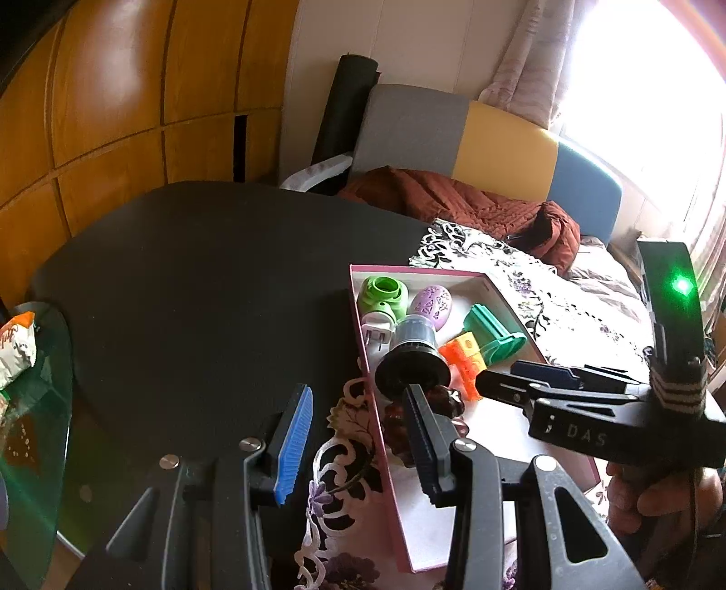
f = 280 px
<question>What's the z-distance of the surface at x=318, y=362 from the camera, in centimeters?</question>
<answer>25.0</answer>
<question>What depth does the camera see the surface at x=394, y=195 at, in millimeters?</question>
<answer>772</answer>
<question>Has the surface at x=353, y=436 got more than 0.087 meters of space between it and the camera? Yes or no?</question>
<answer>yes</answer>
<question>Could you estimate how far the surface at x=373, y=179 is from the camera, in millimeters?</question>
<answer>843</answer>
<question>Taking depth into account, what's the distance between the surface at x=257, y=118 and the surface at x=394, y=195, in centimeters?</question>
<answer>79.6</answer>
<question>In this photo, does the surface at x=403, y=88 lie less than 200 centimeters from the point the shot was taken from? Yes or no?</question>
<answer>yes</answer>
